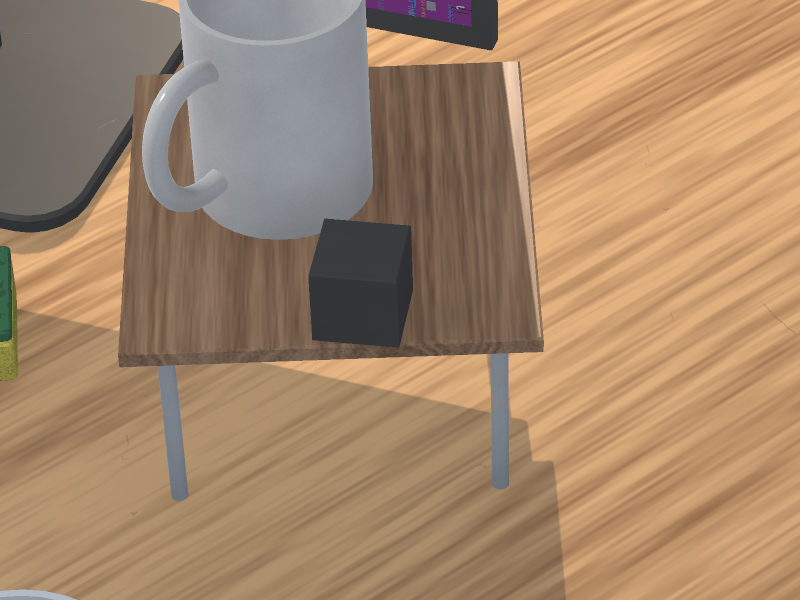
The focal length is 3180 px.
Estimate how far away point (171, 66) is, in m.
1.499
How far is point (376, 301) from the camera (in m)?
1.203
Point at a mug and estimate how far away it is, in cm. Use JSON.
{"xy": [268, 115], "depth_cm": 122.6}
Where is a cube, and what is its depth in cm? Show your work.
Pixel: (361, 283)
Opposite edges: (355, 343), (365, 222)
Size in pixels = √((365 − 355)² + (343 − 222)²) = 121 px
Physical size ≈ 4.6 cm
Distance = focal length × physical size ÷ size in pixels = 3180 × 4.6 ÷ 121 = 120.9 cm
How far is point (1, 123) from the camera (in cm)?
146.7
